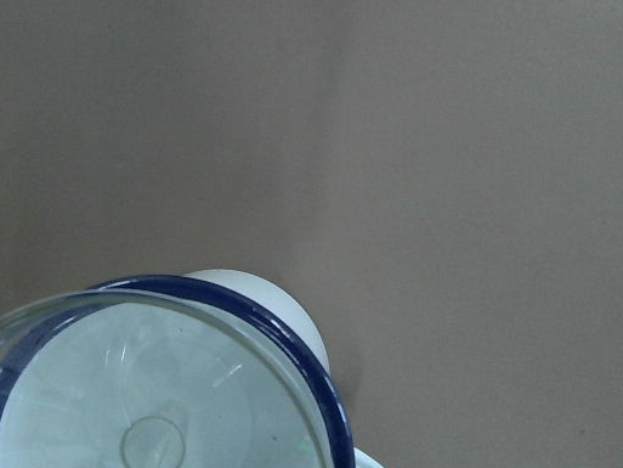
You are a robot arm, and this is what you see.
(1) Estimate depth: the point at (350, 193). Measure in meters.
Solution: 0.257 m
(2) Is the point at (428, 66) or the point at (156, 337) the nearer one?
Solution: the point at (156, 337)
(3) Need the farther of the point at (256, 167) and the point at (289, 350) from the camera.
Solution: the point at (256, 167)
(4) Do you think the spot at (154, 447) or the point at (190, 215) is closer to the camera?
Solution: the spot at (154, 447)
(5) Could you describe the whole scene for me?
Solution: The view looks down on a plain grey-brown surface that is mostly empty. In the lower left there is a clear, round-rimmed item over a white round piece with a dark blue rim. Another white rounded shape peeks out behind them, and a bit of something pale shows at the bottom edge.
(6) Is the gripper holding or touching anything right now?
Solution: No gripper fingers are clearly visible, so I can't tell whether anything is being held or touched.
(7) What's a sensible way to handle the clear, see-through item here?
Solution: It looks like it could be glass, so grip it gently and avoid knocking its rim against anything hard.
